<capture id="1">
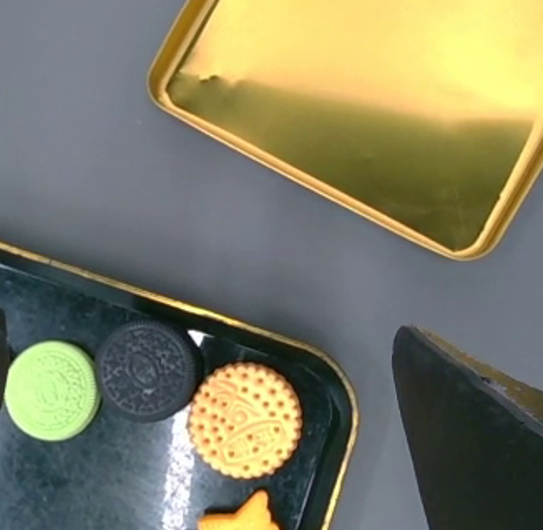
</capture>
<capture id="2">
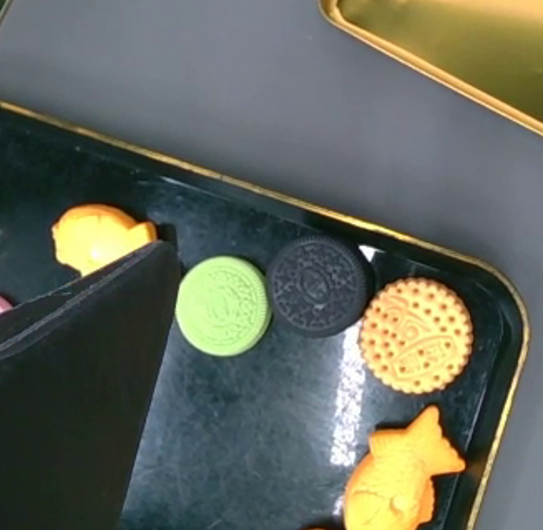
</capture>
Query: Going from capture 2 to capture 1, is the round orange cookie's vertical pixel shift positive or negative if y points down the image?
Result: positive
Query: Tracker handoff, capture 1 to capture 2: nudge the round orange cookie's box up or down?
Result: up
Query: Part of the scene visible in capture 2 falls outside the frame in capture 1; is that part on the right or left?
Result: left
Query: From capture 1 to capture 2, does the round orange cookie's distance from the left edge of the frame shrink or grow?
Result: grow
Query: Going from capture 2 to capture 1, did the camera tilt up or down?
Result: up
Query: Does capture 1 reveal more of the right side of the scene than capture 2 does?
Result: yes
